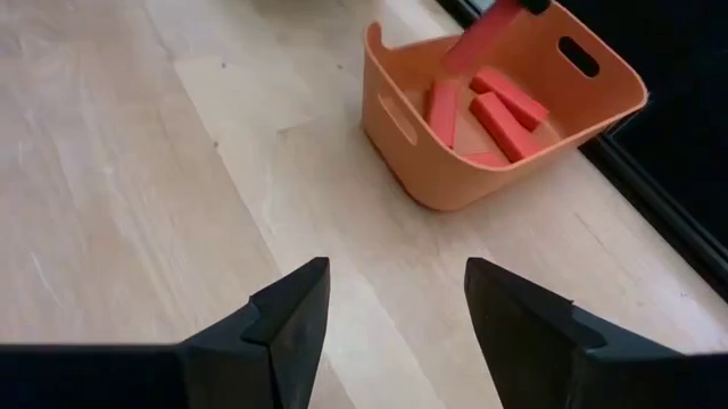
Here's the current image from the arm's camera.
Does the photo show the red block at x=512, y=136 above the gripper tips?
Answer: yes
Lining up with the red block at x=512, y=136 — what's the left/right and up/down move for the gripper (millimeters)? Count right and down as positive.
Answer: (116, 0)
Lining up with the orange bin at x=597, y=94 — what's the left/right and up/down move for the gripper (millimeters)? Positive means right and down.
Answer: (187, -35)
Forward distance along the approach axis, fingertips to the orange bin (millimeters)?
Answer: 231
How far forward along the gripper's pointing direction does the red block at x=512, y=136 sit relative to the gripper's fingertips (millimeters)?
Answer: 224
